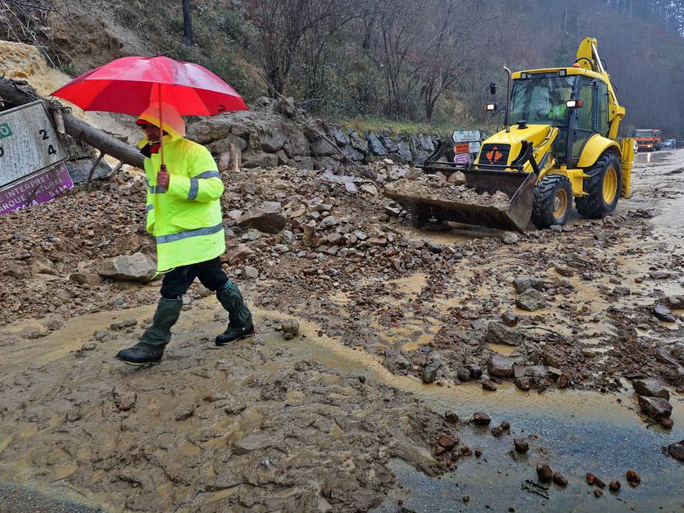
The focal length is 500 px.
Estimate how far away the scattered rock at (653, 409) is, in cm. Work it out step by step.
Edge pixels: (637, 404), (672, 408)
Actual size ≈ 21.3 cm
Size in pixels = sqrt((672 - 637)^2 + (408 - 404)^2) = 35 px
Distance from the camera = focal length * actual size / size in pixels = 500 * 21.3 / 35 = 304.3 cm
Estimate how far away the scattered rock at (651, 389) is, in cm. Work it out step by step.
Edge pixels: (632, 384), (668, 390)
Actual size ≈ 24.3 cm
Size in pixels = sqrt((668 - 632)^2 + (390 - 384)^2) = 36 px
Distance from the camera = focal length * actual size / size in pixels = 500 * 24.3 / 36 = 337.5 cm
